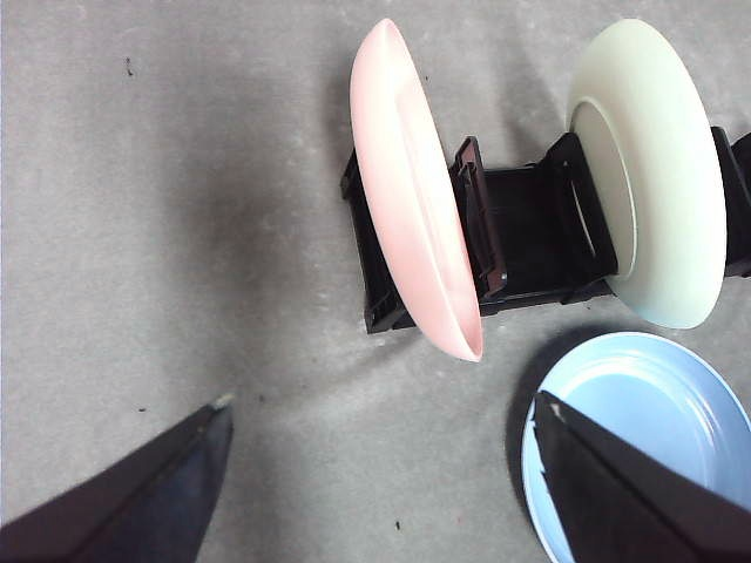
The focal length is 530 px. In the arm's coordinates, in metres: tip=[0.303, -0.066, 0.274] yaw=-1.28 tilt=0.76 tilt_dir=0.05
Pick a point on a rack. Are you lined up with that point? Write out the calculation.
Rack: at (529, 233)
Going straight down, the gripper lands at: (305, 464)
Offset right in the picture ≈ 0.167 m
Offset up in the picture ≈ 0.173 m
Picture right, in the arm's axes = (cos(yaw), sin(yaw)) = (cos(-1.28), sin(-1.28)) = (0.287, -0.958)
Picture up, in the arm's axes = (-sin(yaw), cos(yaw)) = (0.958, 0.287)
Move = offset right * picture right + offset up * picture up = 0.167 * (0.287, -0.958) + 0.173 * (0.958, 0.287) = (0.214, -0.110) m
Goal = tip + move = (0.303, -0.066) + (0.214, -0.110) = (0.517, -0.176) m
Length of the move = sqrt(0.214^2 + (-0.110)^2) = 0.241 m
Lined up (within 0.02 m)? 0.241 >= 0.02, so no
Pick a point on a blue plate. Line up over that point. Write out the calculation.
Blue plate: at (647, 434)
Going straight down, the gripper lands at: (305, 464)
Offset right in the picture ≈ 0.260 m
Offset up in the picture ≈ 0.024 m
Picture right, in the arm's axes = (cos(yaw), sin(yaw)) = (cos(-1.28), sin(-1.28)) = (0.287, -0.958)
Picture up, in the arm's axes = (-sin(yaw), cos(yaw)) = (0.958, 0.287)
Move = offset right * picture right + offset up * picture up = 0.260 * (0.287, -0.958) + 0.024 * (0.958, 0.287) = (0.098, -0.242) m
Goal = tip + move = (0.303, -0.066) + (0.098, -0.242) = (0.401, -0.308) m
Length of the move = sqrt(0.098^2 + (-0.242)^2) = 0.261 m
Lined up before moving (within 0.02 m)? 0.261 >= 0.02, so no
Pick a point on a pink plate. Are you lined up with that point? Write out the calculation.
Pink plate: at (417, 189)
Going straight down, the gripper lands at: (305, 464)
Offset right in the picture ≈ 0.030 m
Offset up in the picture ≈ 0.107 m
Picture right, in the arm's axes = (cos(yaw), sin(yaw)) = (cos(-1.28), sin(-1.28)) = (0.287, -0.958)
Picture up, in the arm's axes = (-sin(yaw), cos(yaw)) = (0.958, 0.287)
Move = offset right * picture right + offset up * picture up = 0.030 * (0.287, -0.958) + 0.107 * (0.958, 0.287) = (0.111, 0.002) m
Goal = tip + move = (0.303, -0.066) + (0.111, 0.002) = (0.414, -0.064) m
Length of the move = sqrt(0.111^2 + 0.002^2) = 0.111 m
Lined up (within 0.02 m)? 0.111 >= 0.02, so no
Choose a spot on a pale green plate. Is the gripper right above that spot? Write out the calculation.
Pale green plate: at (657, 163)
Going straight down, the gripper lands at: (305, 464)
Offset right in the picture ≈ 0.150 m
Offset up in the picture ≈ 0.132 m
Picture right, in the arm's axes = (cos(yaw), sin(yaw)) = (cos(-1.28), sin(-1.28)) = (0.287, -0.958)
Picture up, in the arm's axes = (-sin(yaw), cos(yaw)) = (0.958, 0.287)
Move = offset right * picture right + offset up * picture up = 0.150 * (0.287, -0.958) + 0.132 * (0.958, 0.287) = (0.170, -0.106) m
Goal = tip + move = (0.303, -0.066) + (0.170, -0.106) = (0.473, -0.172) m
Length of the move = sqrt(0.170^2 + (-0.106)^2) = 0.200 m
Lined up (within 0.02 m)? 0.200 >= 0.02, so no
